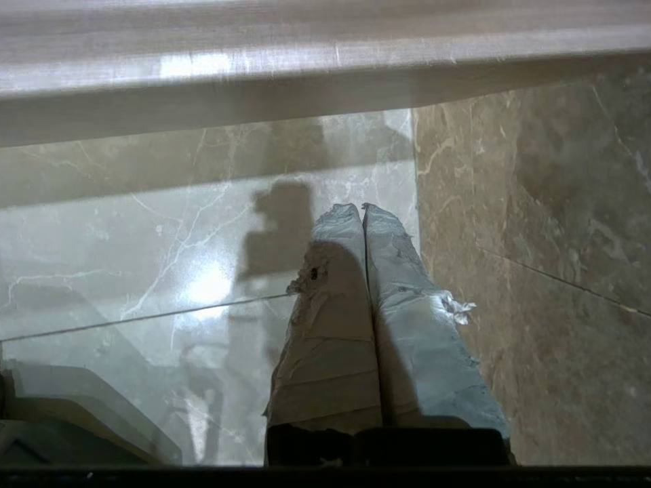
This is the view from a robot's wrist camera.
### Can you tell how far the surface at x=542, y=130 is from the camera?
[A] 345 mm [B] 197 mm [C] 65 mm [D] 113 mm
A

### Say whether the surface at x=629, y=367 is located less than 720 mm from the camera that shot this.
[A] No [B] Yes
B

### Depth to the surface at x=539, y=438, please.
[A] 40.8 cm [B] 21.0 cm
A

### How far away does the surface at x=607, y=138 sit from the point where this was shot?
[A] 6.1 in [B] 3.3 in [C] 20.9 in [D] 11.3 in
D

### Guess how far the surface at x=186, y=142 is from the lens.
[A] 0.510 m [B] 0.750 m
A

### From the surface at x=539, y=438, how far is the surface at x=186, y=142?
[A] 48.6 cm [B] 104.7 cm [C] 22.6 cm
A

